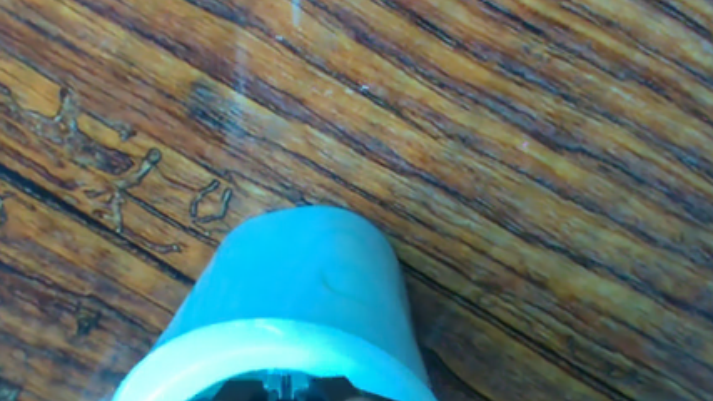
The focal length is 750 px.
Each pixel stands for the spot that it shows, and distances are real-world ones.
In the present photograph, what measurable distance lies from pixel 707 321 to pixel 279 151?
0.756 feet

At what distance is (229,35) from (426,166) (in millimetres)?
112

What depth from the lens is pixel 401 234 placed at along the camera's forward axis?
0.381 m

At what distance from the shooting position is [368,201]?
37.4cm

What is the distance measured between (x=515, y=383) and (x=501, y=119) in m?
0.147

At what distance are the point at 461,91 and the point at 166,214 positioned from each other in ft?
0.522

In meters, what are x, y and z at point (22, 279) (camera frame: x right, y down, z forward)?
(-0.180, 0.043, 0.397)

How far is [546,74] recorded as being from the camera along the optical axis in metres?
0.347

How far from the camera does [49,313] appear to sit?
0.405 m

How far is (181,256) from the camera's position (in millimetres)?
389

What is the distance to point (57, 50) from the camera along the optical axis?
13.66 inches

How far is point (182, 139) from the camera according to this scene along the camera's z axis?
0.363 metres

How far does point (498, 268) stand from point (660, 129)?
0.326 feet

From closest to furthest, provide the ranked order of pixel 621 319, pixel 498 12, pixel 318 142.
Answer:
1. pixel 498 12
2. pixel 318 142
3. pixel 621 319

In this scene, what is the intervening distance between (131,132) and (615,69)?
22.8 centimetres

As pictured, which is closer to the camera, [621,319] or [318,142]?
[318,142]

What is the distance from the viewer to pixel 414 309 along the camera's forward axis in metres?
0.398

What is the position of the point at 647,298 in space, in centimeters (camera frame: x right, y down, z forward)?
(14.4, 4.8, 39.1)

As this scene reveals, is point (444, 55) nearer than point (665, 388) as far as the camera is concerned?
Yes

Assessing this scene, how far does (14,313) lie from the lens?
1.330 ft

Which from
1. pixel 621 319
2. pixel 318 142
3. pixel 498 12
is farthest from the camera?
pixel 621 319

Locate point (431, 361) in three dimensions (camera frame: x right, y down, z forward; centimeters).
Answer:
(4.0, 8.6, 40.9)

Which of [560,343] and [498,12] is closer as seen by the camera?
[498,12]
